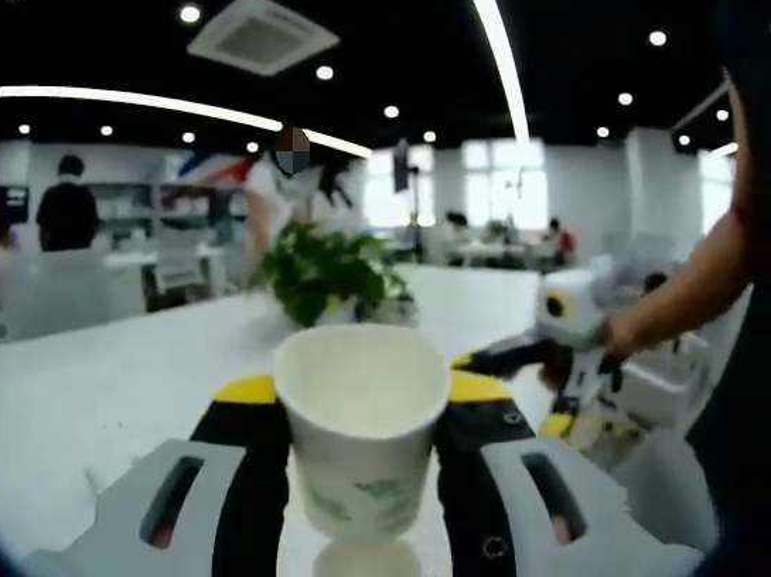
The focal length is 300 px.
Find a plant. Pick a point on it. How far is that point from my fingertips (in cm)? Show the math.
Where the fingertips would meet: at (345, 363), depth ≈ 12.4 cm
Plant: at (313, 270), depth ≈ 66.8 cm
Forward = object depth − fingertip depth = 66.8 − 12.4 = 54.4 cm
Right of the fingertips ≈ -8.2 cm
Down from the fingertips ≈ 0.2 cm
Total distance = √(forward² + right² + down²) = √(54.4² + (-8.2)² + 0.2²) = 55.0 cm
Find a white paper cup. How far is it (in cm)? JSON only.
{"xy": [364, 388], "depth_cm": 9.8}
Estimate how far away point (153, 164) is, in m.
4.306
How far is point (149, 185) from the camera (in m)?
4.210
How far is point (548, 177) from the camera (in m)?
4.384
